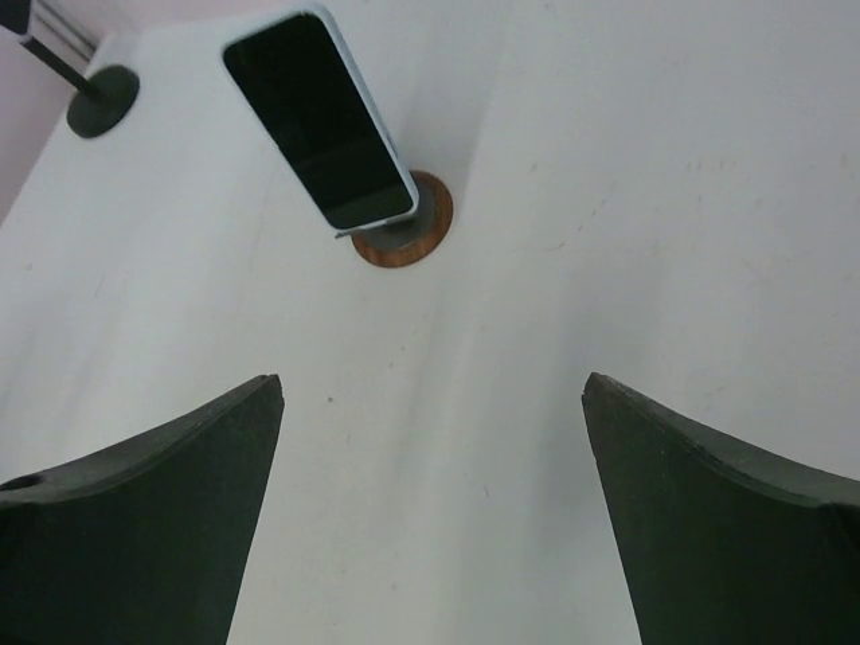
Can you tell me the distance from the gripper's fingers to the phone stand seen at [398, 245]? Answer: 290 millimetres
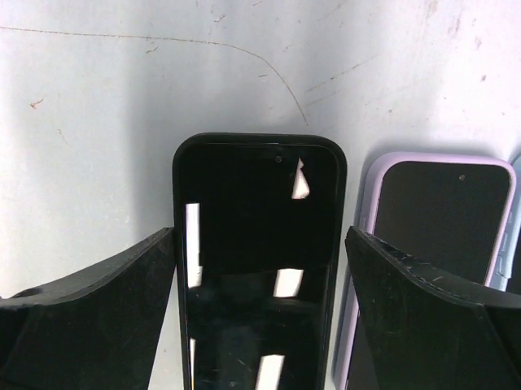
Can you tell me the distance from the gripper's fingers to the purple phone seen at [438, 206]? Answer: 92 millimetres
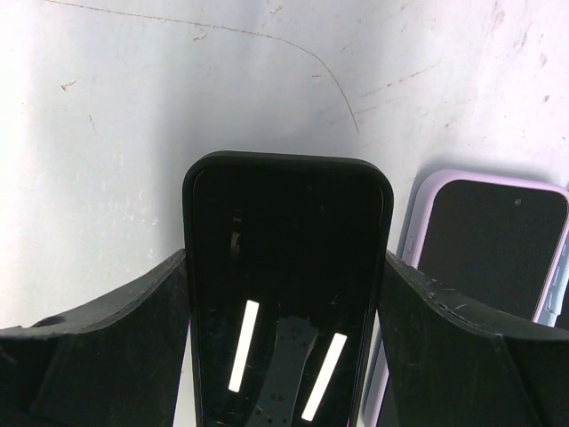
Can you tell me the distance from the gripper's fingers to the lilac case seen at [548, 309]? Answer: 144 millimetres
